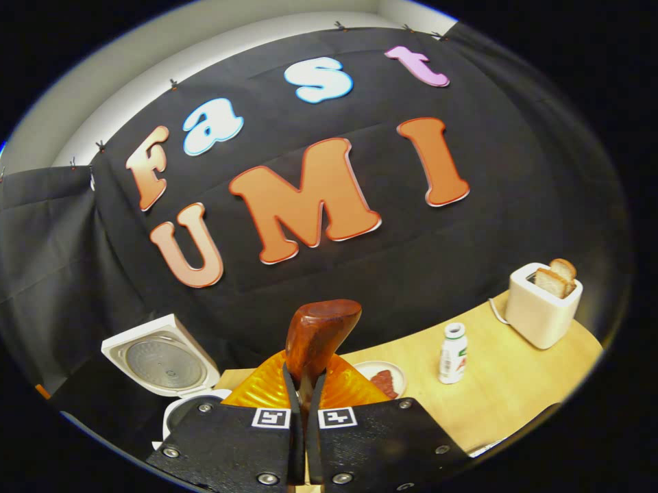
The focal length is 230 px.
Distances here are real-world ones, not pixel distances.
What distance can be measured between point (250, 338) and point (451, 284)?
742 mm

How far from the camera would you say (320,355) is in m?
0.093

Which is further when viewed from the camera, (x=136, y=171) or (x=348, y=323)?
(x=136, y=171)

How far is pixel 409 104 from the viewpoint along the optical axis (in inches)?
19.37

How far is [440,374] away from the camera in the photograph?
1.222 feet

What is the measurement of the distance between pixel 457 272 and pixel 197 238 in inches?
33.40

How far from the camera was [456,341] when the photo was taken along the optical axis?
315mm

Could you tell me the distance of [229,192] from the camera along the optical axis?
0.580 meters

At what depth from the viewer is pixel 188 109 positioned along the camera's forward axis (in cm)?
51.0

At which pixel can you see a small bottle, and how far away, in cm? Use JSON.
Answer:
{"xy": [452, 352], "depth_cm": 32.2}

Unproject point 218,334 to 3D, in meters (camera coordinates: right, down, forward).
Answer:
(-0.435, 0.405, 0.733)

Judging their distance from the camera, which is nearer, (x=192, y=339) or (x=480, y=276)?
(x=192, y=339)

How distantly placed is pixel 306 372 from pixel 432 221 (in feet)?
1.946

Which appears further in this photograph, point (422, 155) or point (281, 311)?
point (281, 311)

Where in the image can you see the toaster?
(541,304)

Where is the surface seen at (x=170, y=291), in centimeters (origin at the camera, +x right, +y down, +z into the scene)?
(-63.6, 20.7, 70.0)

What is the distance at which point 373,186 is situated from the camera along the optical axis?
1.847ft

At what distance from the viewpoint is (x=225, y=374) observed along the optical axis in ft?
2.095

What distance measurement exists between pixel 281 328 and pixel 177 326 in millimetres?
440
